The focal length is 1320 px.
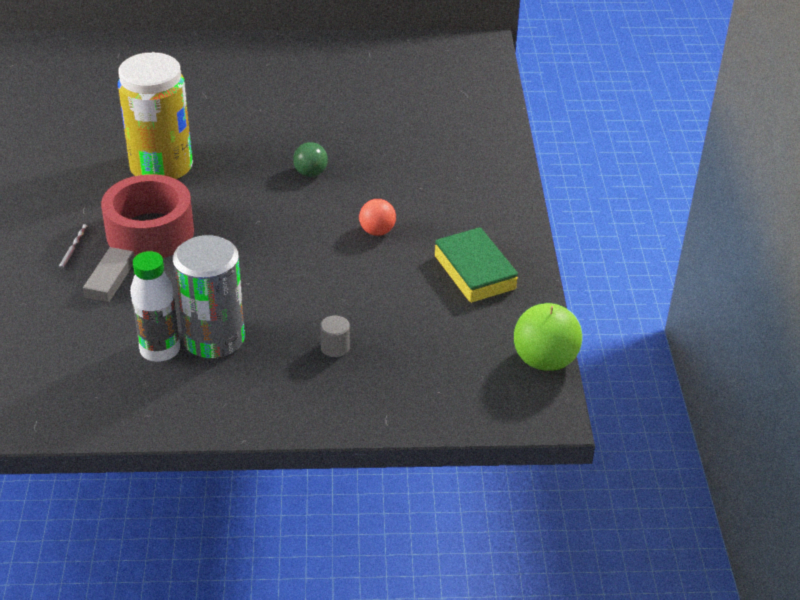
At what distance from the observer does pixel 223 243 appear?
135.5 centimetres

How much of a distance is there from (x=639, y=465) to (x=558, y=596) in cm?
30.0

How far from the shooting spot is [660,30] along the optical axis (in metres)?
3.17

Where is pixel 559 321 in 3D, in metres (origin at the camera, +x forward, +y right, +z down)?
(1.361, 0.165, 0.022)

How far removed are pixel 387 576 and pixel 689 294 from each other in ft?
2.30

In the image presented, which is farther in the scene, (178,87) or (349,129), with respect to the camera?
(349,129)

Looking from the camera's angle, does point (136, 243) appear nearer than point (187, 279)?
No

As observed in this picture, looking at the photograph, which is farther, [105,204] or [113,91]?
[113,91]

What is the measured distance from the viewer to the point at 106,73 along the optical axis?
1.82 m

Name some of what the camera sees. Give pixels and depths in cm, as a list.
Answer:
- cylinder (335,336): 138.6 cm
- block (109,274): 147.6 cm

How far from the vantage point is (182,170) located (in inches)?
64.17

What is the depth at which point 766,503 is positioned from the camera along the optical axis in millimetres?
1813

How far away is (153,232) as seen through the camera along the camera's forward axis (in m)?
1.50

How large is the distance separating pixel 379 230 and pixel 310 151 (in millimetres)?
154

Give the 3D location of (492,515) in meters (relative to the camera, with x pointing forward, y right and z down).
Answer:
(2.048, 0.144, 0.335)

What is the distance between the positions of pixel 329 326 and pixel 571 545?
78.2cm

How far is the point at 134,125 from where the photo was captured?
61.97 inches

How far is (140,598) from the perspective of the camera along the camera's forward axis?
192.0 centimetres
